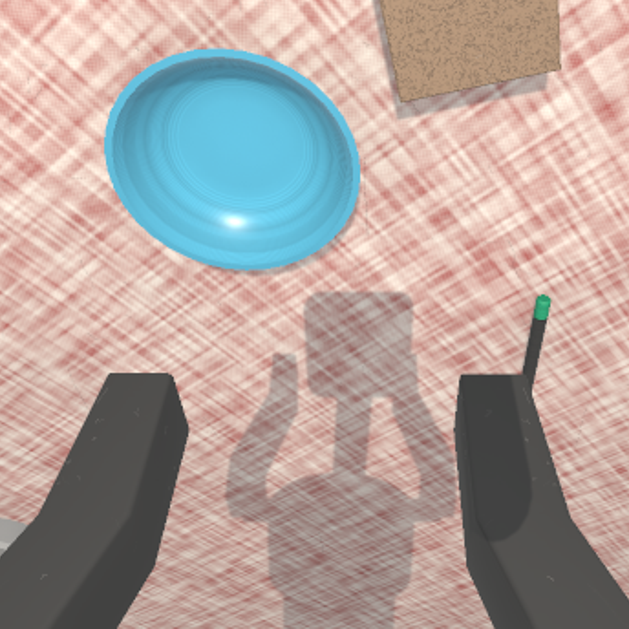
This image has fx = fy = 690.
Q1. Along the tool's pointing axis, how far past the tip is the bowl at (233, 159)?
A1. Approximately 7.4in.

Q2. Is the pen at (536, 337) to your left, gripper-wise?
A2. No.

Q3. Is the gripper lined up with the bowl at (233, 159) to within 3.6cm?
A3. No.

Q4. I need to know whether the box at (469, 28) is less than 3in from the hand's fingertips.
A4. No.

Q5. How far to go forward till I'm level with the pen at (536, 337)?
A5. Roughly 7.4in.

